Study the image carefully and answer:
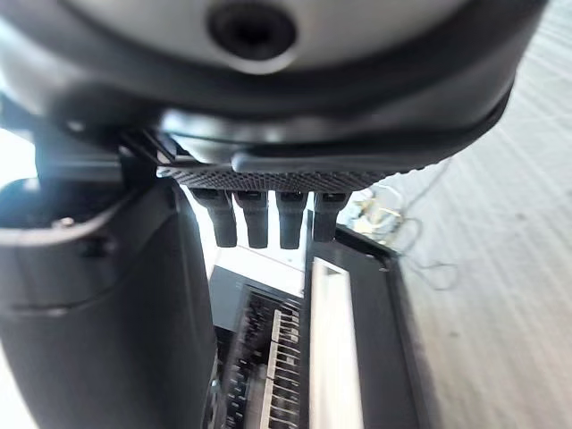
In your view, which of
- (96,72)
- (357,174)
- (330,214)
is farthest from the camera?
(330,214)

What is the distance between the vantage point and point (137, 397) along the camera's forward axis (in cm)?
6.8

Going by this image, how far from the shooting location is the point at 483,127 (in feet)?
0.20

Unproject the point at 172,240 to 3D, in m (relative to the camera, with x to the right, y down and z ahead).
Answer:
(-0.030, 0.004, 0.072)

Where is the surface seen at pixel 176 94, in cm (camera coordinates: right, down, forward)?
(-1.9, -2.4, 4.8)

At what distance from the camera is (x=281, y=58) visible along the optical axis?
0.154 ft

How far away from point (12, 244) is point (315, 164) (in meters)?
0.06

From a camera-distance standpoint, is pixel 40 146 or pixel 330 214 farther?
pixel 330 214

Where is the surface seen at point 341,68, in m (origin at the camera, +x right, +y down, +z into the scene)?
(0.010, -0.028, 0.048)

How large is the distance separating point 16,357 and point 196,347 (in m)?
0.04

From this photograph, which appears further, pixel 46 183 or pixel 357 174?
pixel 357 174

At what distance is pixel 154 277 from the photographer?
6.5cm

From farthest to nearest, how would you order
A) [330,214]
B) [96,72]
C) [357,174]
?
[330,214] → [357,174] → [96,72]

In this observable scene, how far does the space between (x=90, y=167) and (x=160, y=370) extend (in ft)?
0.18

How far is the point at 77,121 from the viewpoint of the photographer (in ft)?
0.17

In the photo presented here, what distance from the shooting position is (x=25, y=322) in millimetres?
52

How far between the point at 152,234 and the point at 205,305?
41 mm

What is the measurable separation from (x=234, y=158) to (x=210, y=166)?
1.4 centimetres

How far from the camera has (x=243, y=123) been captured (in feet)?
0.18

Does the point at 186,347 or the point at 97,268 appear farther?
the point at 186,347

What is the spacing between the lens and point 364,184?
84 millimetres

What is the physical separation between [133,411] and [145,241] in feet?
0.15

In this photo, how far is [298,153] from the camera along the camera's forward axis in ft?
0.21
